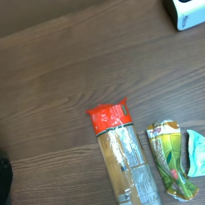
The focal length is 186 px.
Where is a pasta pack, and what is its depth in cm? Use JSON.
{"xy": [122, 159], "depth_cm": 35.1}
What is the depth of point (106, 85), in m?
0.446
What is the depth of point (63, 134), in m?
0.434
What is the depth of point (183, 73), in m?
0.412
